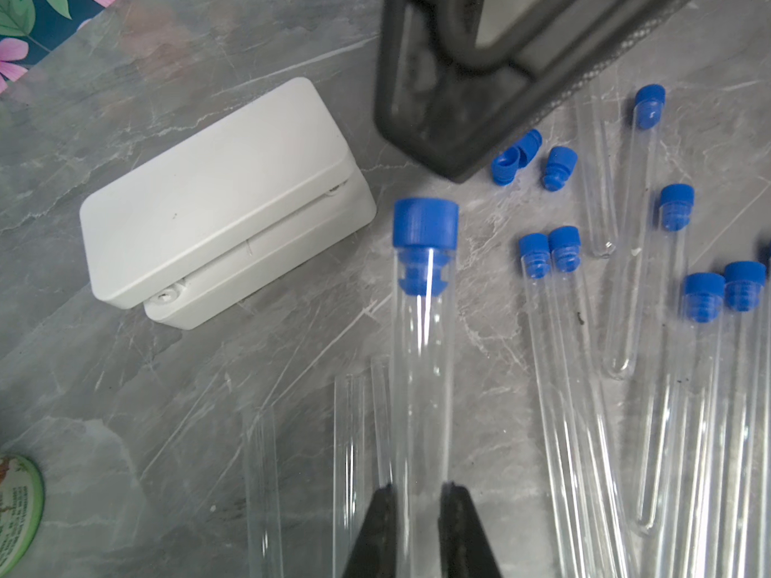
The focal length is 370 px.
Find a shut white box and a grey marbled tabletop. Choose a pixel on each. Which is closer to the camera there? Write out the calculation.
Shut white box: at (219, 190), depth ≈ 18.7 cm
Grey marbled tabletop: at (86, 363), depth ≈ 23.1 cm
Depths: 18.7 < 23.1
Closer: shut white box
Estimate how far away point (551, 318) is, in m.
0.196
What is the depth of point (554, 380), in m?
0.187
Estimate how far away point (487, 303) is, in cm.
20.5
